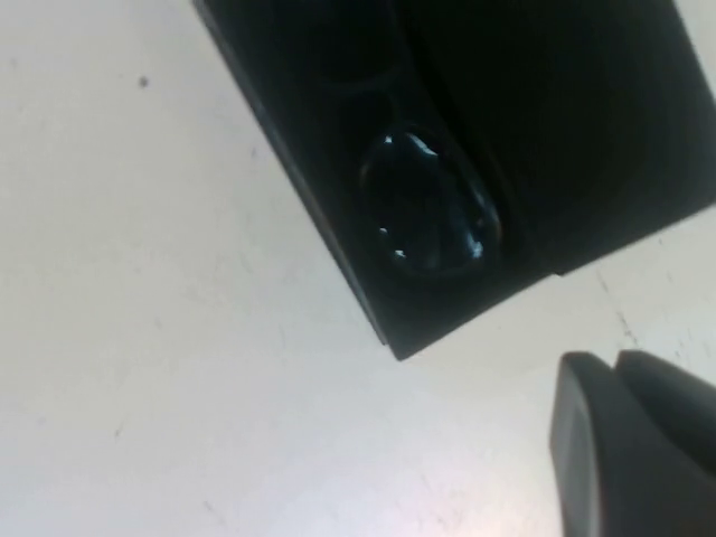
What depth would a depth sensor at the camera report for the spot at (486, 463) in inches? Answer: 11.3
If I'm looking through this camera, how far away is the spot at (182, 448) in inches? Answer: 10.8
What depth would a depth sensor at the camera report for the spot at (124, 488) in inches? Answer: 10.7
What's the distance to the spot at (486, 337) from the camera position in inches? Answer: 11.0
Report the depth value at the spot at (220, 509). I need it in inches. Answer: 11.1
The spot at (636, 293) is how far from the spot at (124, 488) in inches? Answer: 8.7
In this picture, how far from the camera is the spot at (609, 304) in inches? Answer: 11.1
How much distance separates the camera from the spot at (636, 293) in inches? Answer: 11.1
